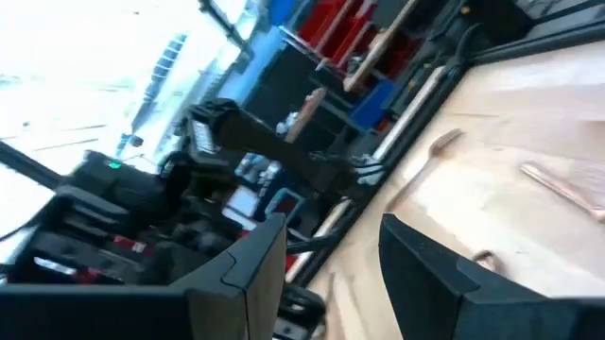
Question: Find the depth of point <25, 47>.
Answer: 2444 millimeters

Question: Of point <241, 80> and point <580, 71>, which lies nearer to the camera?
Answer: point <580, 71>

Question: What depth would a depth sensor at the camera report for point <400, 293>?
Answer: 85 millimeters

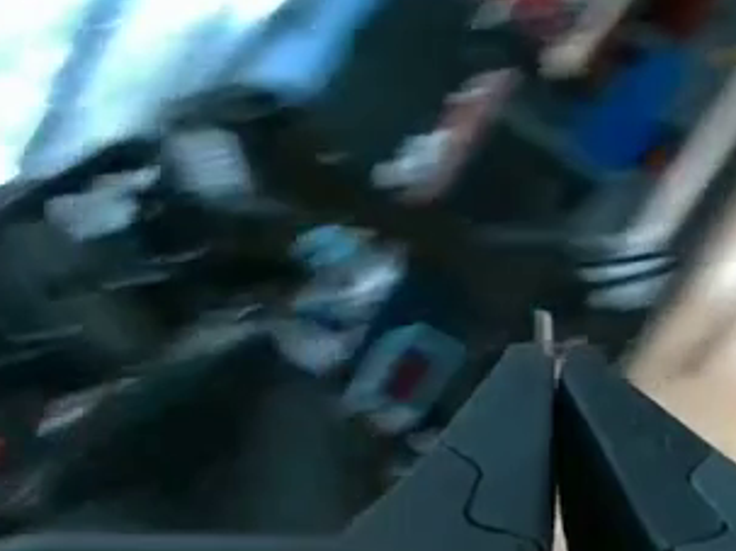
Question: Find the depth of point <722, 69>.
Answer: 2226 millimeters

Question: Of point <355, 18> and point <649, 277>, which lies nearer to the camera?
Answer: point <649, 277>

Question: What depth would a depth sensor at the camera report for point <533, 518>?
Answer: 61 millimeters

